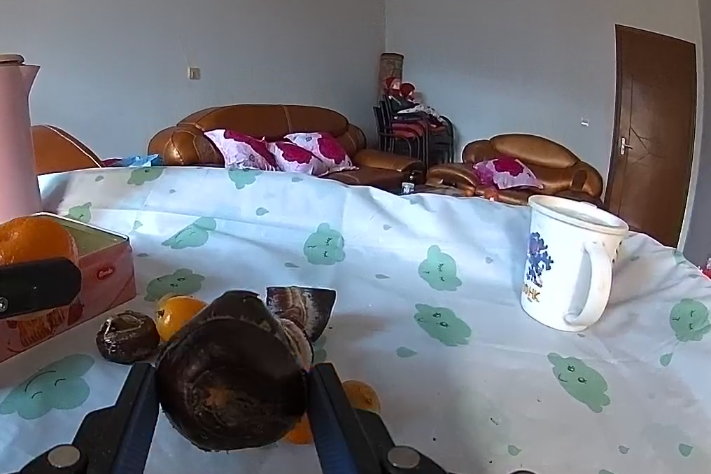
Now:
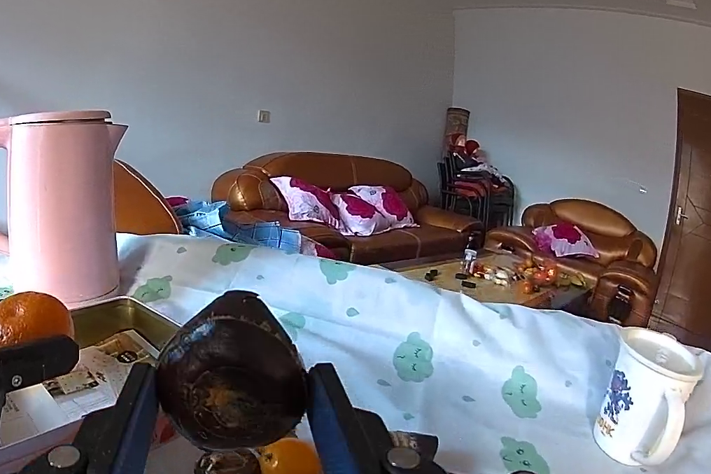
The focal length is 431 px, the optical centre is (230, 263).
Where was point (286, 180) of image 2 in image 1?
[220, 133]
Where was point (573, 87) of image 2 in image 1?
[507, 27]
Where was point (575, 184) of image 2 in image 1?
[516, 121]
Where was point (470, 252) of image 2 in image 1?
[408, 185]
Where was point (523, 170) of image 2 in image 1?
[462, 110]
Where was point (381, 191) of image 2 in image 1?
[316, 137]
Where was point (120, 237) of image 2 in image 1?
[43, 177]
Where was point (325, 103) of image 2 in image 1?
[255, 56]
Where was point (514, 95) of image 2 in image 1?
[448, 37]
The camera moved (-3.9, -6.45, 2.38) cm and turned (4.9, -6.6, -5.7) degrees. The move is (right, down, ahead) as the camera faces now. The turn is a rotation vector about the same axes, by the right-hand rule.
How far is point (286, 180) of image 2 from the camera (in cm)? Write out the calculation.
In image 1: (220, 133)
Lens distortion: small
Without the rotation = (220, 133) rotated by (-4.9, 6.6, 5.7) degrees = (280, 174)
Parallax in x = 280 - 286 = -6 px, too small to triangulate
Depth by eye ≈ 271.2 cm
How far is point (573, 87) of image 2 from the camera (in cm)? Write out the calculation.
In image 1: (507, 27)
Lens distortion: too large to triangulate
Depth by eye ≈ 284.5 cm
